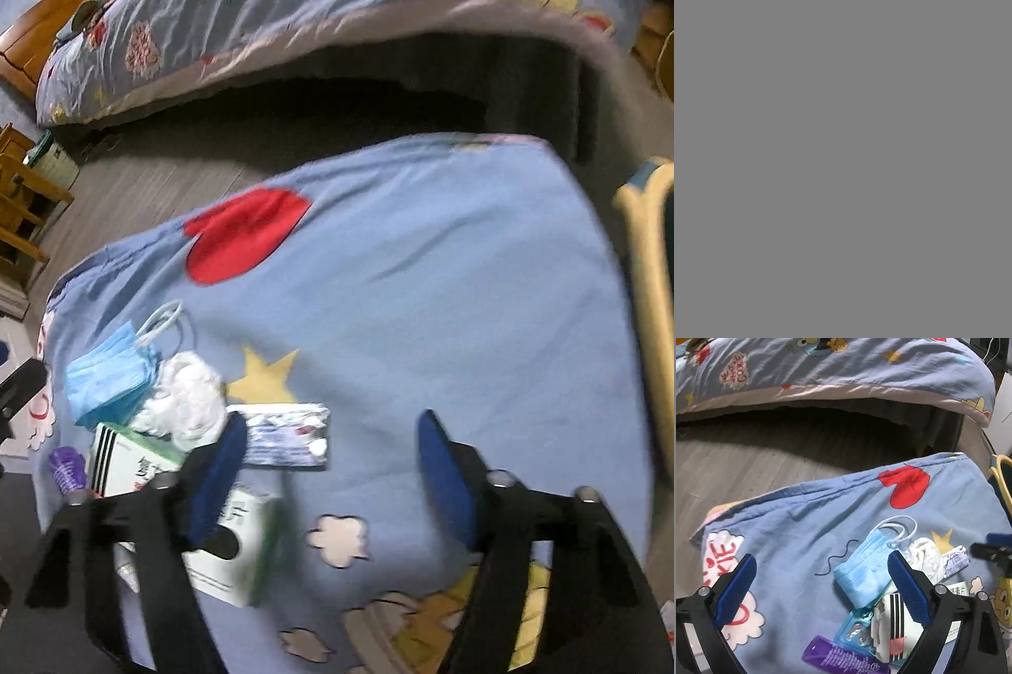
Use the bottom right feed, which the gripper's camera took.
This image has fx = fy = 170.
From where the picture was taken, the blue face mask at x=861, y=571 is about 0.146 m away.
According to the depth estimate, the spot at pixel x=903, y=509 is 0.221 m from the camera.
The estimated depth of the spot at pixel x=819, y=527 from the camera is 0.195 m.
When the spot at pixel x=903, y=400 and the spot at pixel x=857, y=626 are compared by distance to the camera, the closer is the spot at pixel x=857, y=626.
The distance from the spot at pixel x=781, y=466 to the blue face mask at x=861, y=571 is 0.502 m.
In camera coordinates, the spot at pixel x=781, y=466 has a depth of 0.549 m.
